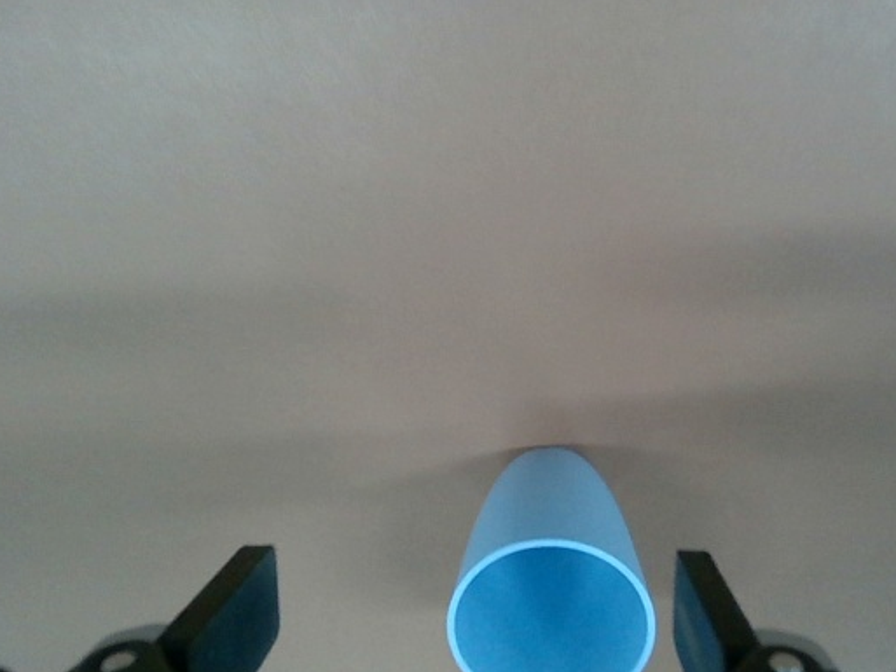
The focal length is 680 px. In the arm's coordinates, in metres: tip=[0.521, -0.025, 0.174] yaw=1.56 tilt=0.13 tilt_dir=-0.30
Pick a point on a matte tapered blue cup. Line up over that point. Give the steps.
Matte tapered blue cup: pixel (551, 610)
Where the gripper would land: (513, 359)
Offset right in the image ≈ 0.018 m
Offset up in the image ≈ -0.105 m
Image right, in the arm's axes = (cos(yaw), sin(yaw)) = (cos(1.56), sin(1.56)) = (0.011, 1.000)
Image up, in the arm's axes = (-sin(yaw), cos(yaw)) = (-1.000, 0.011)
Move = offset right · image right + offset up · image up = 0.018 · (0.011, 1.000) + (-0.105) · (-1.000, 0.011) = (0.105, 0.017) m
Goal = tip + move = (0.521, -0.025) + (0.105, 0.017) = (0.626, -0.008) m
Length of the move = √(0.105² + 0.017²) = 0.106 m
Lined up before the move (within 0.02 m)? 0.106 ≥ 0.02, so no
